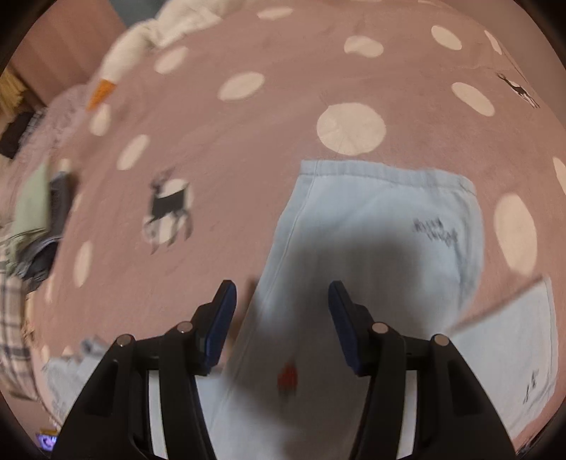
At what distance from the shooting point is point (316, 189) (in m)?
0.15

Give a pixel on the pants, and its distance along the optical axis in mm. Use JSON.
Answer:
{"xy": [371, 226], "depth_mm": 130}

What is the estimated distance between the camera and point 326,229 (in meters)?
0.14

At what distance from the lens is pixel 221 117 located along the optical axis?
219 mm

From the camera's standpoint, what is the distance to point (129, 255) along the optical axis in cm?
18.4

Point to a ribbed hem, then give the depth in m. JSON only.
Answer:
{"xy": [382, 170], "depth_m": 0.141}

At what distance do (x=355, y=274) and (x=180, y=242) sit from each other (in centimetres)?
14.2

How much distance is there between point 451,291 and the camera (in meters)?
0.10

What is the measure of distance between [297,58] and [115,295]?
36.6cm

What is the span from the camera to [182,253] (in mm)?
166

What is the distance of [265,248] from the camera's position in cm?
14.9

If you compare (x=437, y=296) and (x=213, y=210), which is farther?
(x=213, y=210)

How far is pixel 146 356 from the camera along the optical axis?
0.06 meters

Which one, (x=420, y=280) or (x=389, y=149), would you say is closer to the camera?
(x=420, y=280)

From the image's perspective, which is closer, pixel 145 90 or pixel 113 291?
pixel 113 291

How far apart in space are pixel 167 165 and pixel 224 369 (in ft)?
0.71

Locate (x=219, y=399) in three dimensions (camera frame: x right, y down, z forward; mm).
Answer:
(-45, 116, 110)

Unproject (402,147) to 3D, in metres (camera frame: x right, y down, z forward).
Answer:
(0.096, -0.068, 0.147)

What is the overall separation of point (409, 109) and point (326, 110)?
0.273 feet
